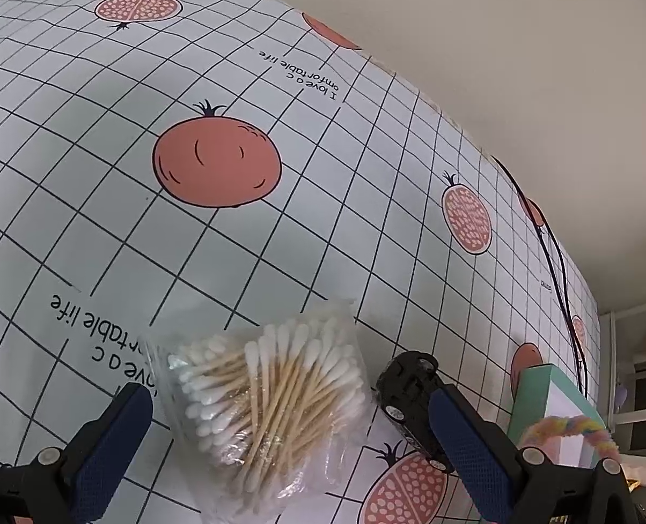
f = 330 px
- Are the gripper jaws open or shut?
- The jaws are open.
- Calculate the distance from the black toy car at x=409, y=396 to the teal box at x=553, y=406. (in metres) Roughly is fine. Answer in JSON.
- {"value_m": 0.23}
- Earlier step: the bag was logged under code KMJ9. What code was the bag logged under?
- KMJ9
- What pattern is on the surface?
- It has a black grid on white with red fruit drawings and some lettering.
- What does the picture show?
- A gripper with two blue-padded jaws is over a patterned white surface holding a clear bag of cotton swabs, a black toy car and a teal box.
